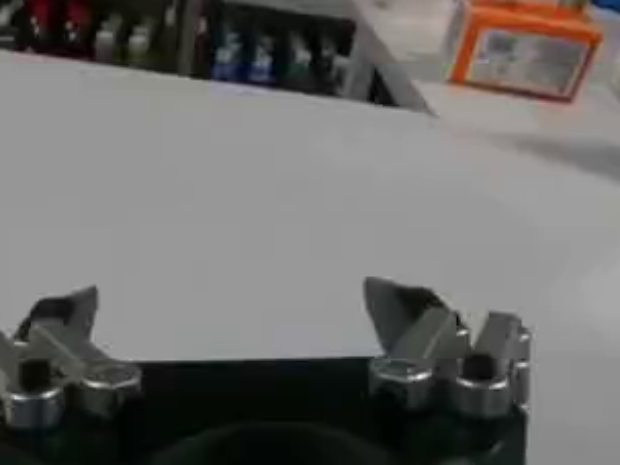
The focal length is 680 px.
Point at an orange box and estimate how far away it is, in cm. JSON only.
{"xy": [526, 44], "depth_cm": 75.1}
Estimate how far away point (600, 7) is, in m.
0.857
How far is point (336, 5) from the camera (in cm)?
133.7
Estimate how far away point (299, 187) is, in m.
0.498
